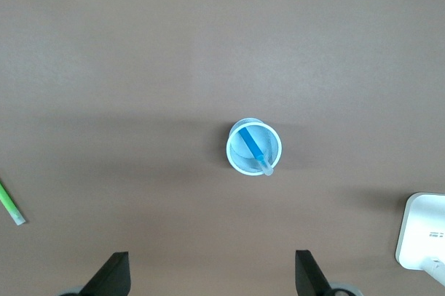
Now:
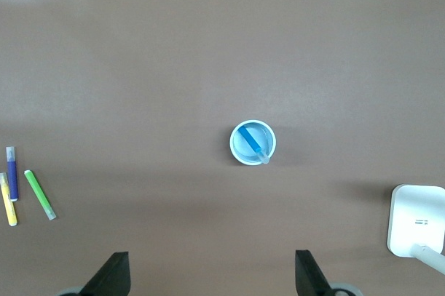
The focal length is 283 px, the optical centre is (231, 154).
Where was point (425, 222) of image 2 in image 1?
[441, 234]
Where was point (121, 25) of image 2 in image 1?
out of view
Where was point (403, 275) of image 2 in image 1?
[409, 286]
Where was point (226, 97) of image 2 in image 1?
[223, 88]
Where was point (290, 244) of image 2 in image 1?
[291, 252]
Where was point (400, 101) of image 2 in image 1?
[427, 98]
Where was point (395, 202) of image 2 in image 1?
[409, 212]
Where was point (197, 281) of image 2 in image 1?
[186, 290]
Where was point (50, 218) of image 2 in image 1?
[18, 223]
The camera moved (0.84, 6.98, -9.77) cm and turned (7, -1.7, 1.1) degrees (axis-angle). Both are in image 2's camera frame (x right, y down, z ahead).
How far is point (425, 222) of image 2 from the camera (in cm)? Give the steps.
Same point in image 1: (441, 234)
Lens distortion: small
With the camera's turn undone = (441, 234) rotated by (-7, 1.7, -1.1) degrees = (466, 271)
Shift in y = 271 - 222 = 49 px
Pixels from centre = 271 - 154 = 117 px
Depth = (focal length · move down - pixels from centre · move ahead) / shift = (283 · 6.98 - 117 · (-9.77)) / 49 = (1975.34 - (-1143.09)) / 49 = 3118.43 / 49 = 63.6 cm
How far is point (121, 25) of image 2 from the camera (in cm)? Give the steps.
Same point in image 1: out of view, so can't triangulate
Depth by eye ≈ 63.9 cm
